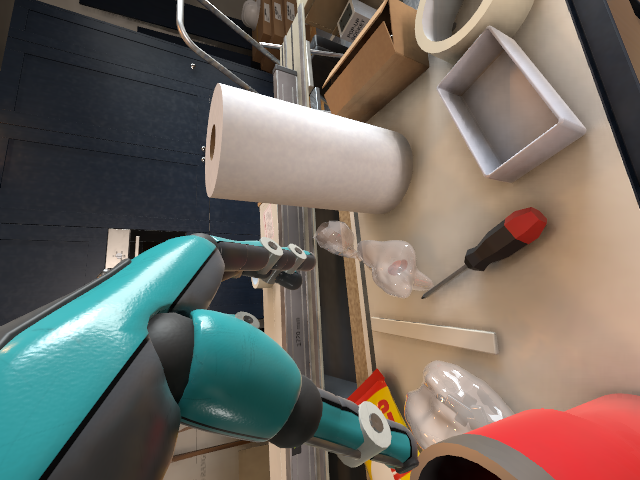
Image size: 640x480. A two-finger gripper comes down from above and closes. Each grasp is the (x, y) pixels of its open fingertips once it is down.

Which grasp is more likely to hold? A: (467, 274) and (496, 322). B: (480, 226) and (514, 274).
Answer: B

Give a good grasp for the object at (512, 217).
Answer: [[465, 246], [488, 282]]

